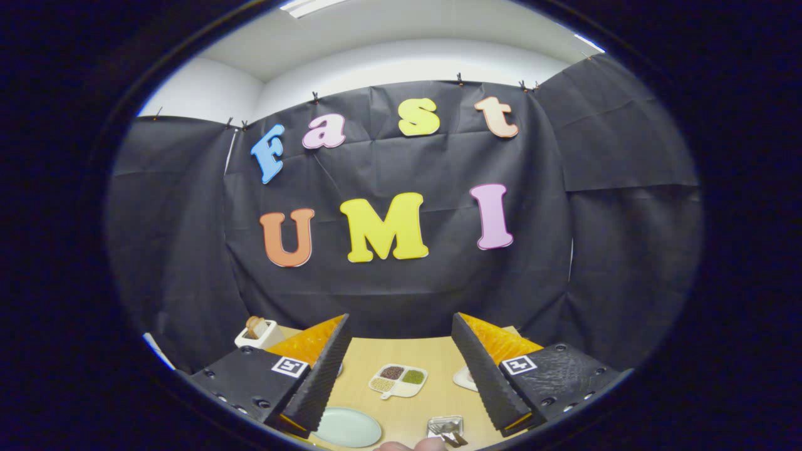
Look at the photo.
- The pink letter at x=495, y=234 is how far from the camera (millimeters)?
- ~809 mm.
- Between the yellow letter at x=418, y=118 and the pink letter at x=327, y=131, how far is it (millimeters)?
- ~434 mm.
